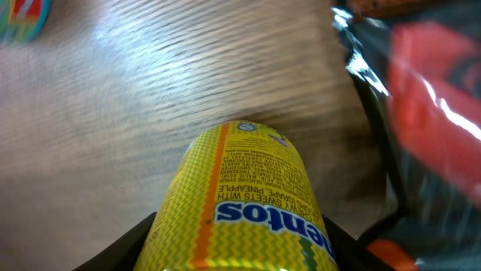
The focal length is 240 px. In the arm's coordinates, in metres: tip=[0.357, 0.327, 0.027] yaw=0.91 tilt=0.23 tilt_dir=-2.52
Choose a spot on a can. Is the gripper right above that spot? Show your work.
Can: pixel (237, 221)
Going straight down, the gripper lands at: (253, 178)
Error right in the picture ≈ 0.007 m (measured in the arm's xy plane; from this camera angle, the point appears left of the landing spot)
Error up in the picture ≈ 0.026 m (measured in the arm's xy plane; from this camera angle, the point appears below the landing spot)
Picture right, in the arm's axes = (cos(yaw), sin(yaw)) = (cos(0.91), sin(0.91)) = (0.614, 0.790)
Picture up, in the arm's axes = (-sin(yaw), cos(yaw)) = (-0.790, 0.614)
Move = error right × picture right + error up × picture up = 0.007 × (0.614, 0.790) + 0.026 × (-0.790, 0.614) = (-0.016, 0.021) m
New position = tip + move = (0.357, 0.327) + (-0.016, 0.021) = (0.341, 0.348) m
Length of the move = √((-0.016)² + 0.021²) = 0.026 m
Lined up (within 0.02 m)? 0.026 ≥ 0.02, so no
